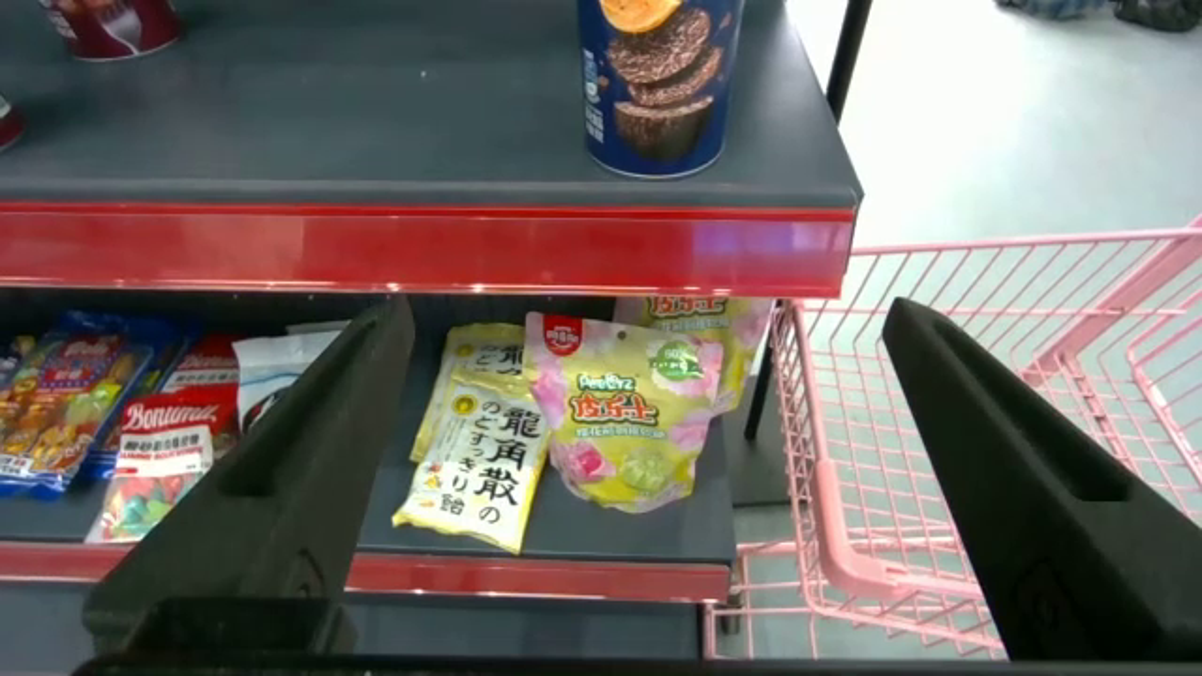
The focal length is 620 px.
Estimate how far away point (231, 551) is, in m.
0.068
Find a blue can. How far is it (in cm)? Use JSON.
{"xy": [658, 44], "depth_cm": 22.9}
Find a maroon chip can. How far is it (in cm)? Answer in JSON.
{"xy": [94, 36], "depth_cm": 36.9}
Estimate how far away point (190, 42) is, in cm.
40.2
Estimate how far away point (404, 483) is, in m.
0.631
